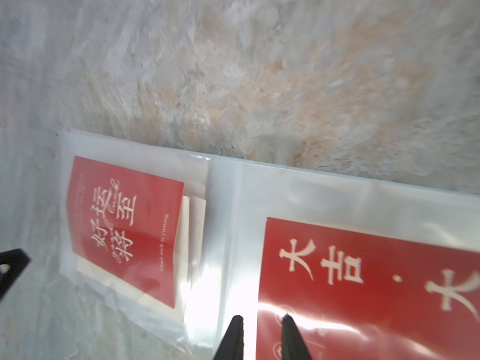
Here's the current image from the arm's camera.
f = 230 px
- the red card at [124, 204] offset from fingertips: 0.115 m left, 0.003 m up, 0.097 m forward
